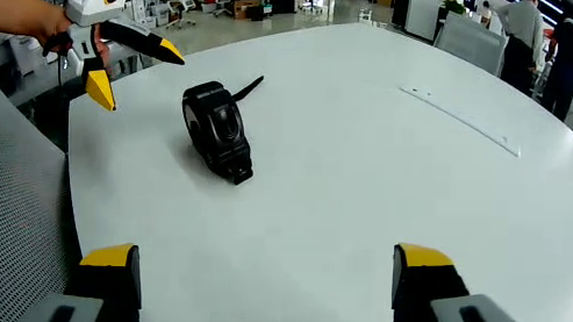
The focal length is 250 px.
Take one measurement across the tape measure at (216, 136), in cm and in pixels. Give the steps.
Real size ≈ 9.6 cm
Edge pixels: (213, 172), (222, 84)
Size in pixels = √((222 − 213)² + (172 − 84)²) = 88 px
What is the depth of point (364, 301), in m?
0.153
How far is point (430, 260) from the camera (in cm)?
7.9
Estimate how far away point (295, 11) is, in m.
4.801
